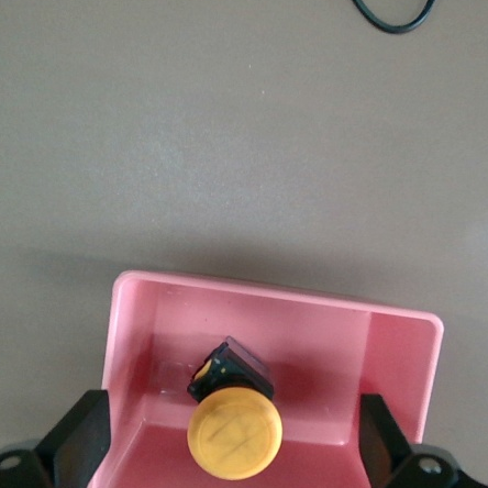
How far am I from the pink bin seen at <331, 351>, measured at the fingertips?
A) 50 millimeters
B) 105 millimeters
B
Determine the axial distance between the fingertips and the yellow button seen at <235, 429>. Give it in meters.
0.008 meters.
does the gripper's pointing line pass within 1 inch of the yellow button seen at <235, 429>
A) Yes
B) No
A
